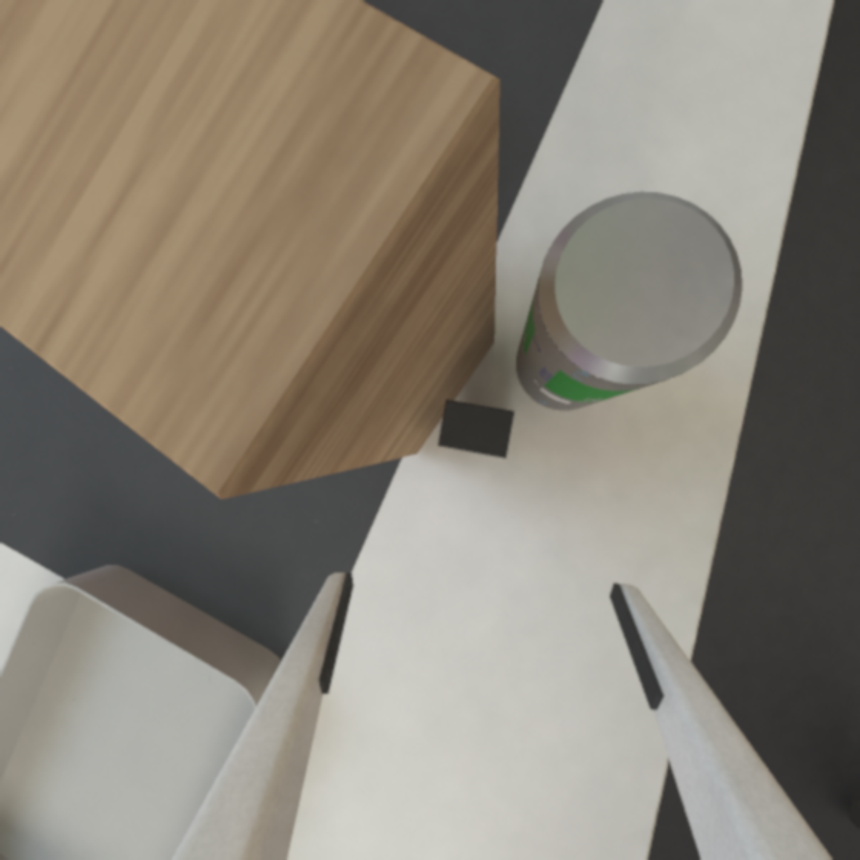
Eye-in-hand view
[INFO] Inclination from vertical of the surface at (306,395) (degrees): 0
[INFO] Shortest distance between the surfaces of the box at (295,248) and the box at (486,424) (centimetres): 0.7
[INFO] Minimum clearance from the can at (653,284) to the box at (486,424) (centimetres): 1.7
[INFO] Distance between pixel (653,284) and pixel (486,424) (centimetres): 7.4
